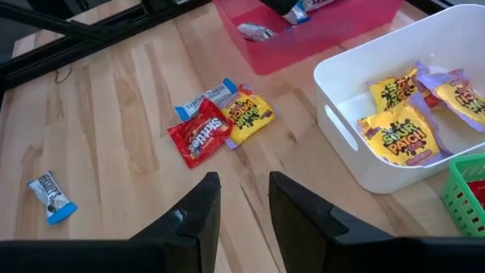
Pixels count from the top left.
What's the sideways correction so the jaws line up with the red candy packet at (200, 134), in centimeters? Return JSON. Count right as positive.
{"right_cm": -4.3}
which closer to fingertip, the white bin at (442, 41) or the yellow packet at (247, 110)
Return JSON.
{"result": "yellow packet"}
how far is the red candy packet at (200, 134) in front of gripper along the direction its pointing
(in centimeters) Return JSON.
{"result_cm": 23.0}
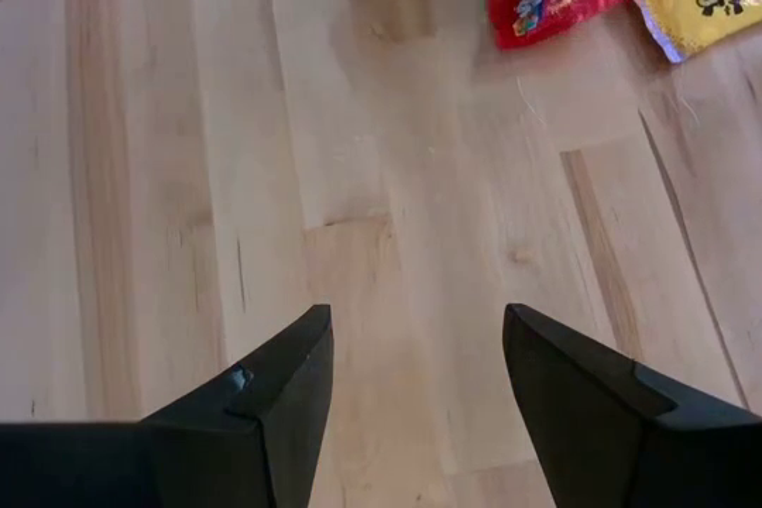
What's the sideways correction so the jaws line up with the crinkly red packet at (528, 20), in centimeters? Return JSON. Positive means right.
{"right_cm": 6.2}
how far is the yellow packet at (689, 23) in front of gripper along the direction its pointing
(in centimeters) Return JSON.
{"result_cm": 15.3}
